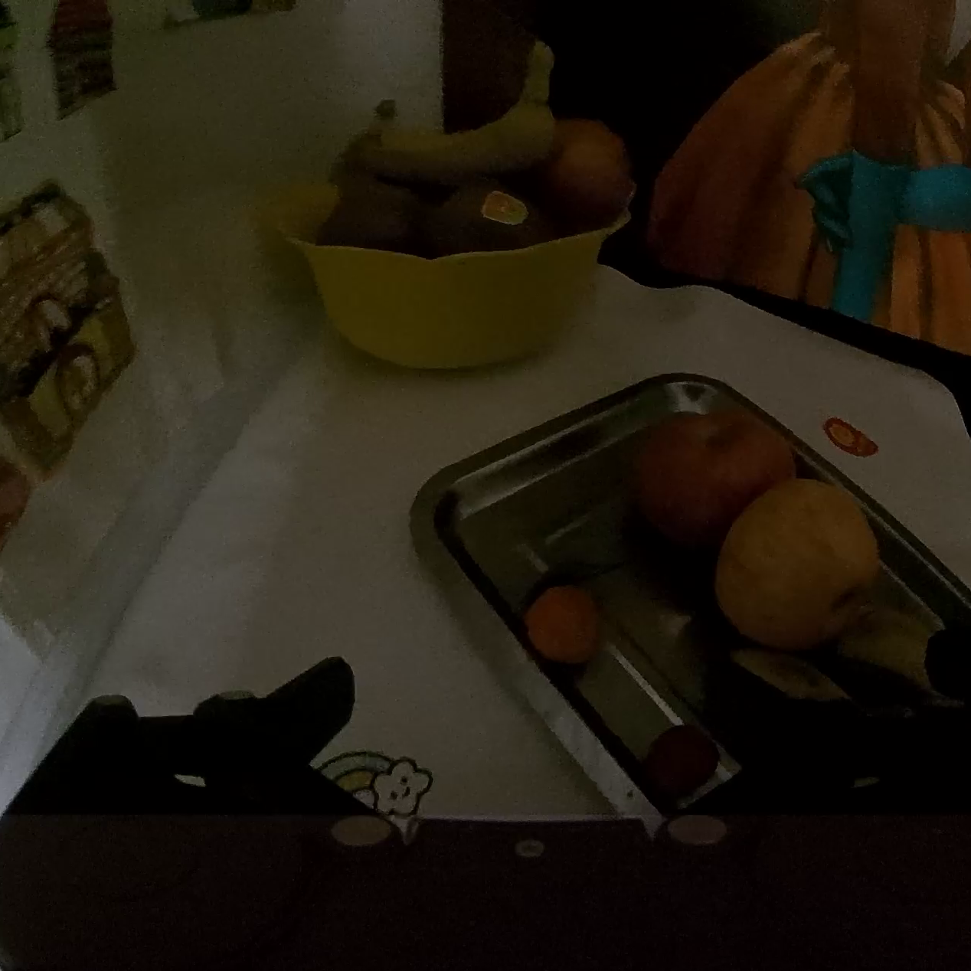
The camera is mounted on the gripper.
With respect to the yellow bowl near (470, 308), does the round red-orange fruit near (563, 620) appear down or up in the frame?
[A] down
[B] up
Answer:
A
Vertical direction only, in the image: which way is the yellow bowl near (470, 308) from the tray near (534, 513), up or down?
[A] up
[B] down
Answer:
A
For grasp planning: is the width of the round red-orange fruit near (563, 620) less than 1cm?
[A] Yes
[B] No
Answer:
B
